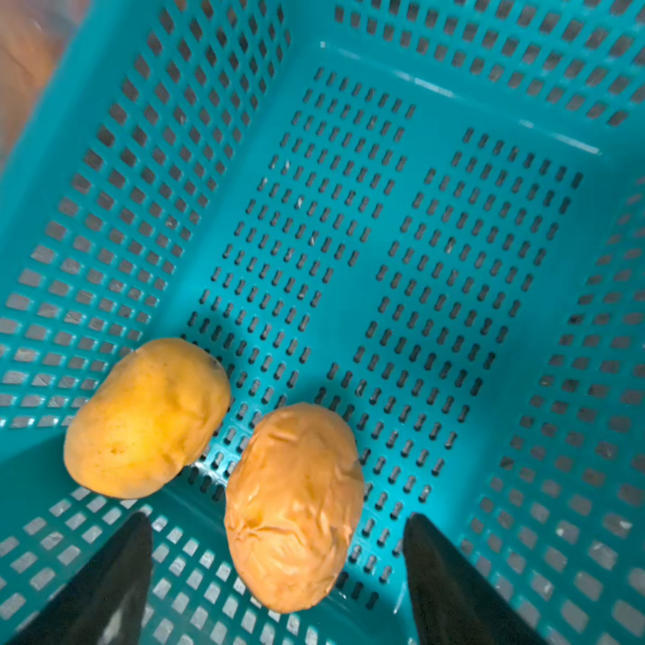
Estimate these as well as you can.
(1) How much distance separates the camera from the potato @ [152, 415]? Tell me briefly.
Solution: 6.6 inches from the camera.
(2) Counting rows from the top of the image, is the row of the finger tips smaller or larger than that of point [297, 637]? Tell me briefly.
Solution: The row number is smaller for the finger tips.
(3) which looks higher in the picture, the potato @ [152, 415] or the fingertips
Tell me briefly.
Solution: The potato @ [152, 415] is higher in the picture.
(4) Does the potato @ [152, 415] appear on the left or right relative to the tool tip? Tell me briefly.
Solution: From what I can see, left.
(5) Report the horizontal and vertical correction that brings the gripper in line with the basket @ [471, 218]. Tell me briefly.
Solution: Adjust 4.1 inches to the right and 1.8 inches up.
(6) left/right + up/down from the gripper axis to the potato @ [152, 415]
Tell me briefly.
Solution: Shift 2.4 inches to the left and 0.9 inches down.
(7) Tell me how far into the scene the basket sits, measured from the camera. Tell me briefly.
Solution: The depth is 8.0 inches.
